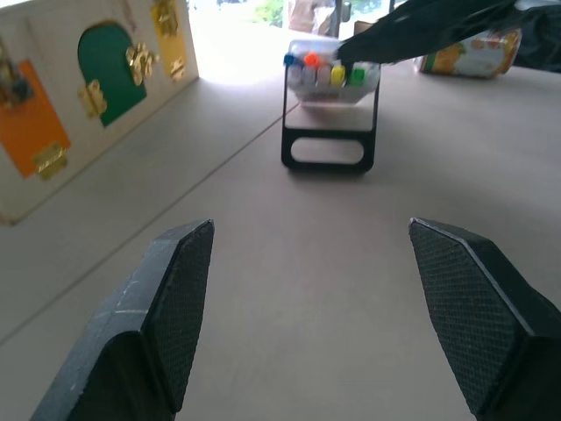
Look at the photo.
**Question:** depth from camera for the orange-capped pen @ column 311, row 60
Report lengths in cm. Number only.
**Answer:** 27.3

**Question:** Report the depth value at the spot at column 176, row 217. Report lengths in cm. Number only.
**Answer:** 25.8

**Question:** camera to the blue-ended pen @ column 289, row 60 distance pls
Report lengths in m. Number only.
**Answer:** 0.288

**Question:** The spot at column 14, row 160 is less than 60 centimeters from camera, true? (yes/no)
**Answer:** Yes.

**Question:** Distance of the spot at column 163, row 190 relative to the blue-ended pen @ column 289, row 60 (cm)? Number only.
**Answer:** 15.0

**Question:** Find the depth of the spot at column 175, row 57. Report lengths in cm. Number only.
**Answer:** 39.6

